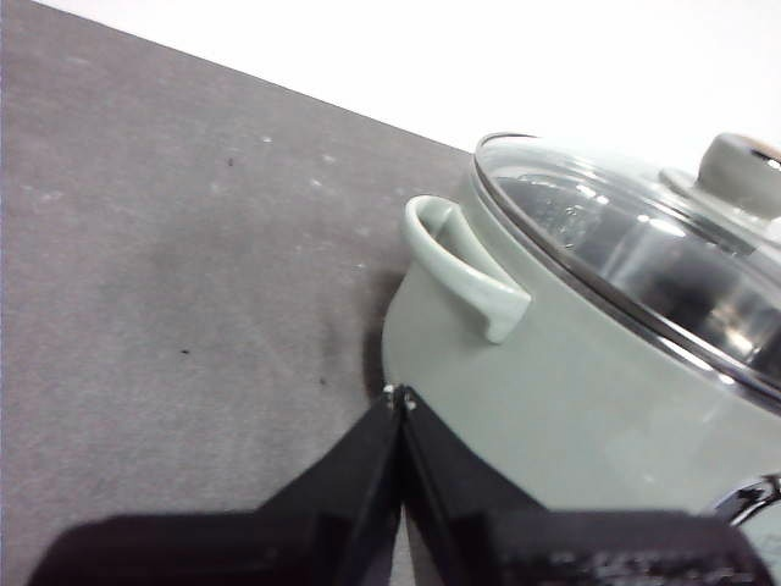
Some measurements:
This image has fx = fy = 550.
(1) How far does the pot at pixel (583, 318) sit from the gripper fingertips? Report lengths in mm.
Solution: 92mm
